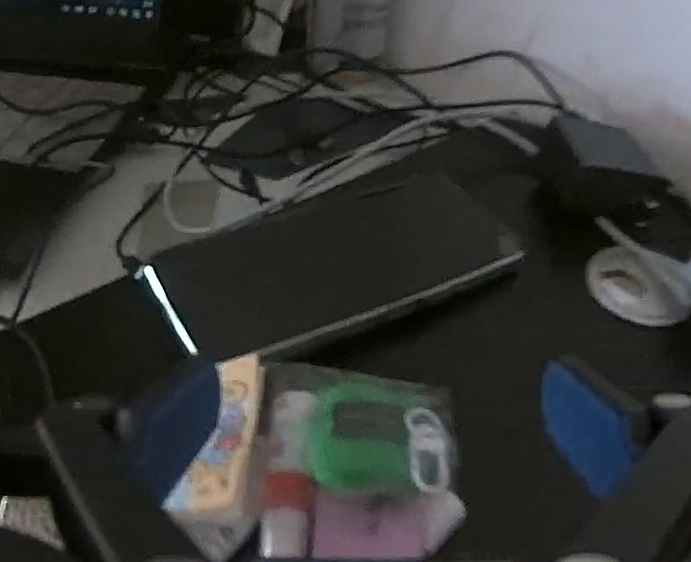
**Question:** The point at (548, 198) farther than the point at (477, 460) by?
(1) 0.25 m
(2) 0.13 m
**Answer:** 2

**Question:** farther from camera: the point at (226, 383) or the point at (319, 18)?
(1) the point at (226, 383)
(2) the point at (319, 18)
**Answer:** 2

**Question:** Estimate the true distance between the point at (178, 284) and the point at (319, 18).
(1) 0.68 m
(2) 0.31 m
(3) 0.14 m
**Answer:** 2

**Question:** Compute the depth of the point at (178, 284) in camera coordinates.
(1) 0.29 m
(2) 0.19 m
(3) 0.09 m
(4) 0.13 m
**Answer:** 1

